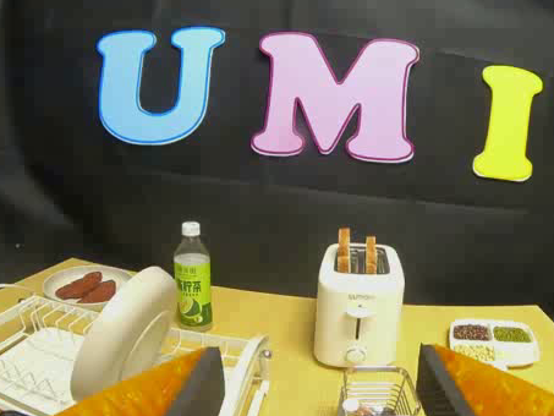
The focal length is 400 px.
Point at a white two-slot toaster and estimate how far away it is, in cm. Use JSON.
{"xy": [358, 305], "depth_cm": 51.3}
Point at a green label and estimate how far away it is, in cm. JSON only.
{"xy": [193, 278], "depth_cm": 60.0}
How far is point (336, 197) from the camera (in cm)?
86.8
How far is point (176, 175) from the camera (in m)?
0.859
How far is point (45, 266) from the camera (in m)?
0.912
